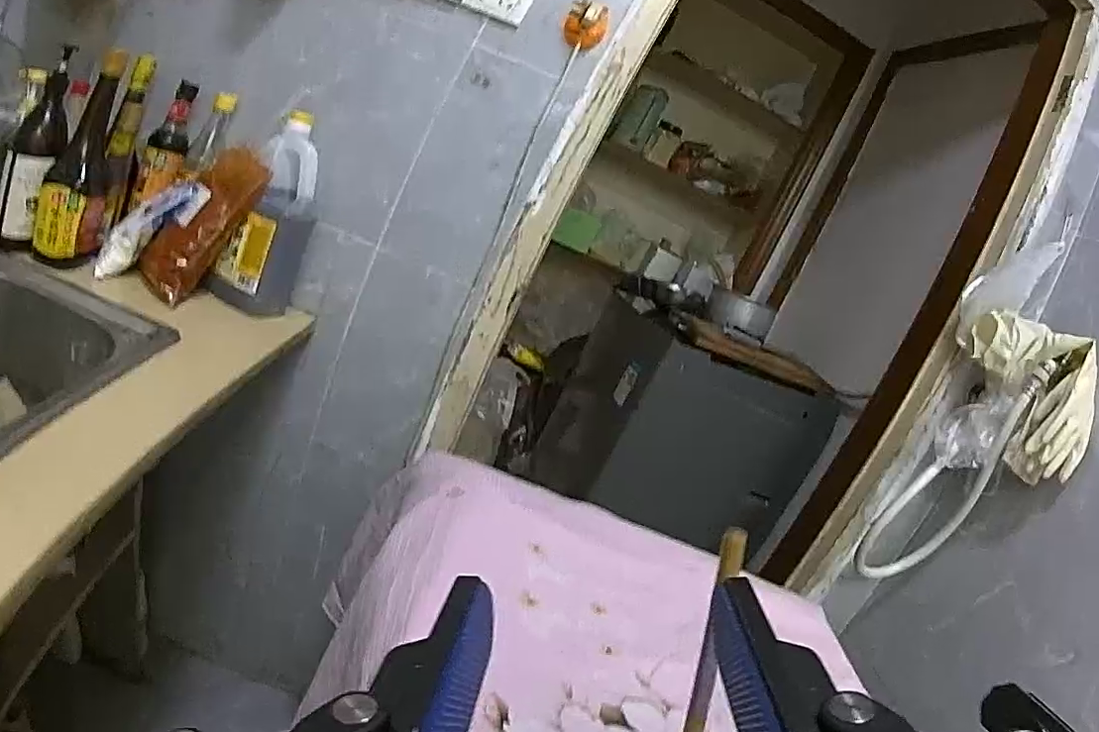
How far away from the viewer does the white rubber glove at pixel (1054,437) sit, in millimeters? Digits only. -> 706
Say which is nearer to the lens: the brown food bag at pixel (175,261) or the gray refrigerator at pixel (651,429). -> brown food bag
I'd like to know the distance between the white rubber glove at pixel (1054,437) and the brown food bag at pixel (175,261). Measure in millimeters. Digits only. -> 1169
